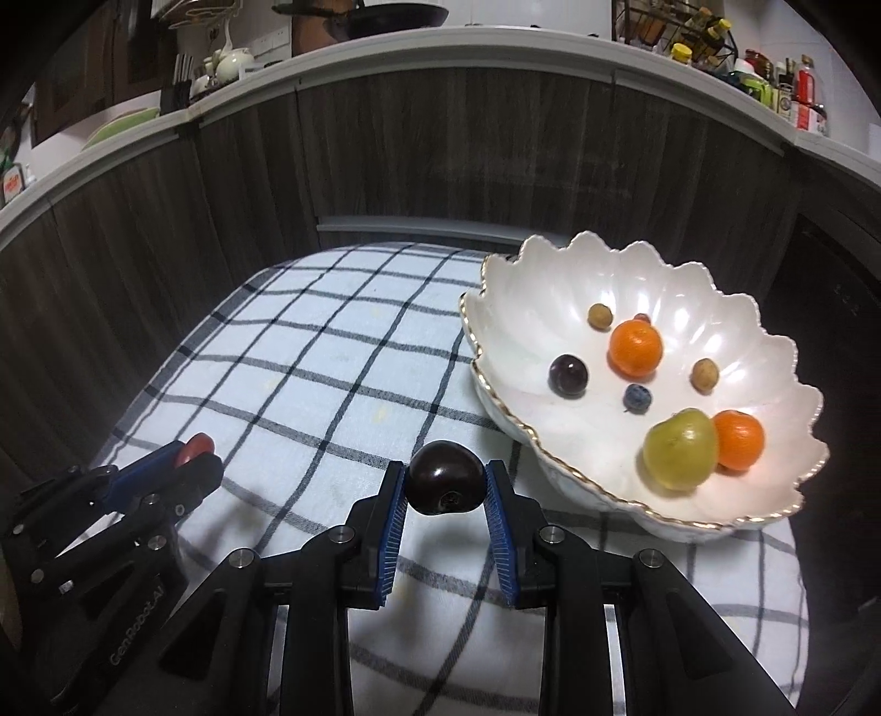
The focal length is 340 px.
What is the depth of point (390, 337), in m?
0.284
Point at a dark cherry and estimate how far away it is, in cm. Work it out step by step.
Location: (444, 477)
Edge pixels: (405, 480), (486, 473)
Size in pixels = sqrt((486 - 405)^2 + (480 - 473)^2) = 81 px
Physical size: about 2.8 cm
Distance from the camera = focal length * physical size / size in pixels = 340 * 2.8 / 81 = 11.8 cm
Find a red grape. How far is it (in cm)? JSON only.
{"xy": [195, 445], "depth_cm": 13.0}
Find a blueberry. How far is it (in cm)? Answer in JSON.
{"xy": [637, 397], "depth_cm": 20.8}
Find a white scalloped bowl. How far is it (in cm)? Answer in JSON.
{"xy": [556, 286], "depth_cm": 28.5}
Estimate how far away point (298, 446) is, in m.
0.207
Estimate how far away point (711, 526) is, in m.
0.091
